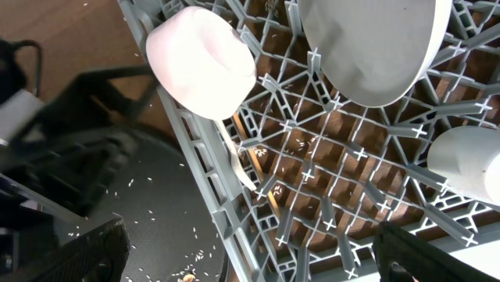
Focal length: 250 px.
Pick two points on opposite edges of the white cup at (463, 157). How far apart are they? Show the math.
Real size ≈ 7.3 cm
Opposite edges: (463, 126), (463, 195)
Size in pixels = 195 − 126 = 69 px
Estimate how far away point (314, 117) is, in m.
0.326
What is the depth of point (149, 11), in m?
0.329
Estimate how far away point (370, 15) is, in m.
0.219
